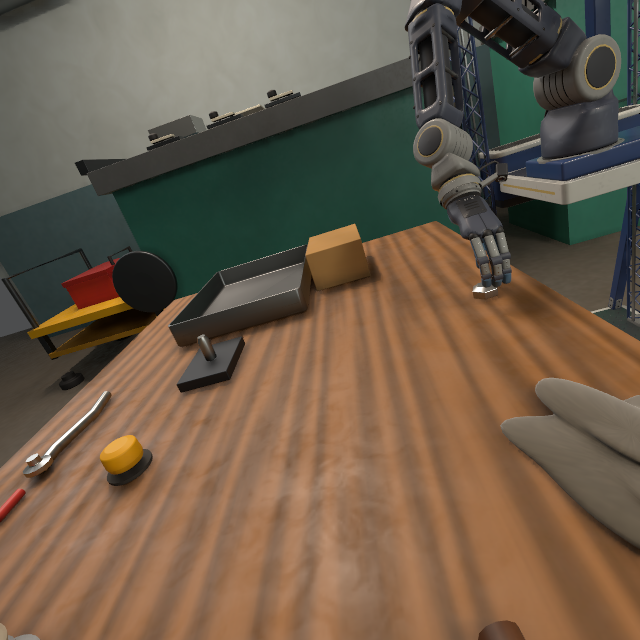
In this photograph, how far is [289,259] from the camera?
1179 millimetres

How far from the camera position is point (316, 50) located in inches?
153.16

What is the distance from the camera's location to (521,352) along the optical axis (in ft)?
1.50

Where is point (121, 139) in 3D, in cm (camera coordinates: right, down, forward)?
(-218.5, -198.7, 423.3)

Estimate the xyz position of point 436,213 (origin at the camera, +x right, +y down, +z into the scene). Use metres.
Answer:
(0.756, -0.691, 2.496)

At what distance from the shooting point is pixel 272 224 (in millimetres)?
2535

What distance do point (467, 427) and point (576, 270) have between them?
241.2 centimetres

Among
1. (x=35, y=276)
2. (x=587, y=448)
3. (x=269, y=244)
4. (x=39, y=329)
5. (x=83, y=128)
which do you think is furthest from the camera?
(x=35, y=276)

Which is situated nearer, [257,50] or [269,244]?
[269,244]

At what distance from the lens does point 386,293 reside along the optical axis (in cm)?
75.8

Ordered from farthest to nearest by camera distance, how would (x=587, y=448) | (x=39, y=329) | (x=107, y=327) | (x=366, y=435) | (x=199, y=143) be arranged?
(x=107, y=327) > (x=39, y=329) > (x=199, y=143) > (x=366, y=435) > (x=587, y=448)

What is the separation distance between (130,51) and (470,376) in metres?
4.92

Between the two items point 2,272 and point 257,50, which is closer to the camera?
point 257,50

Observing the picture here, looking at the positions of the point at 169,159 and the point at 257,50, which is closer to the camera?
the point at 169,159

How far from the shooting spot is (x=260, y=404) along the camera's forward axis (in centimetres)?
53.0

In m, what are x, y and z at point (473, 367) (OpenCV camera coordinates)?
(0.184, 0.057, 0.460)

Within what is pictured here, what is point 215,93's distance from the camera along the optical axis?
404.9 centimetres

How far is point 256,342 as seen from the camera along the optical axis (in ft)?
2.41

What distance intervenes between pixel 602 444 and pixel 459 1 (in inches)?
27.46

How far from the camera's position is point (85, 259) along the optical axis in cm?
373.2

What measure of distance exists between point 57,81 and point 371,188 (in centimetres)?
383.4

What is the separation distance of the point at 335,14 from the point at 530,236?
287.5cm

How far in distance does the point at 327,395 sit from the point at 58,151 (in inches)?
203.90
